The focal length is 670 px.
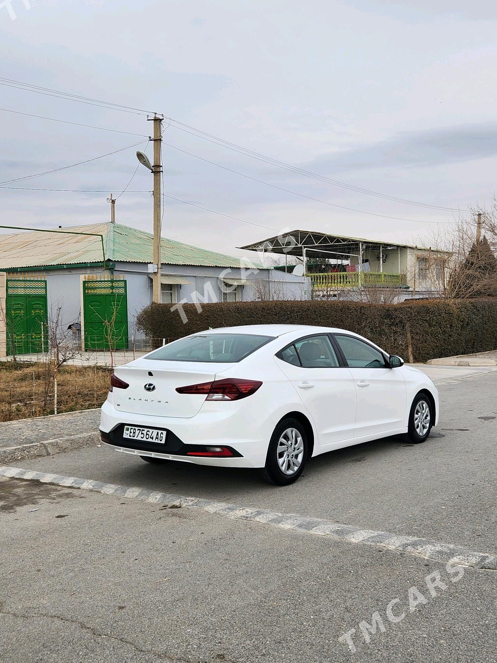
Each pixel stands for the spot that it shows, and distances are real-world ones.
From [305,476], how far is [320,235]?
125ft

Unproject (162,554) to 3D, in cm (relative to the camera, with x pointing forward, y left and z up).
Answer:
(447, 58, -149)

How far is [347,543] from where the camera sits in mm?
4621

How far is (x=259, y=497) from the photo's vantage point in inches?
230

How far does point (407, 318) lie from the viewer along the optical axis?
1977 centimetres

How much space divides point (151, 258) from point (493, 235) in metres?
19.3

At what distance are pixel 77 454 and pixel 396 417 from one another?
378 centimetres

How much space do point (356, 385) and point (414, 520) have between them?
2.23 metres

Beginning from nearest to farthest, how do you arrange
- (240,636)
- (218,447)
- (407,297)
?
(240,636) < (218,447) < (407,297)

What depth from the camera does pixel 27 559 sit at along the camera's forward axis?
14.5 feet

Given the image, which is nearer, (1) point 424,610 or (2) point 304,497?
(1) point 424,610

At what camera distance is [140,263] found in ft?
89.8

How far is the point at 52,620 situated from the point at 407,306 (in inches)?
686

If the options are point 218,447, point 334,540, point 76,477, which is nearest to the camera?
point 334,540

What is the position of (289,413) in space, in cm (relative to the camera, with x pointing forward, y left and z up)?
(616, -38, -76)

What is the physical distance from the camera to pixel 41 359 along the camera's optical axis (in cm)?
1895

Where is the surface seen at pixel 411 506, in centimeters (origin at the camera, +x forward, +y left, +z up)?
(550, -134, -144)

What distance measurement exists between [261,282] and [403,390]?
25392 mm

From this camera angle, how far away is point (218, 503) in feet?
18.6

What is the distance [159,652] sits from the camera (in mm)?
3154

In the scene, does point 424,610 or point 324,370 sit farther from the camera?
point 324,370

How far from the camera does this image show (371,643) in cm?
324

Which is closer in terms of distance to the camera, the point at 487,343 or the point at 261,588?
the point at 261,588
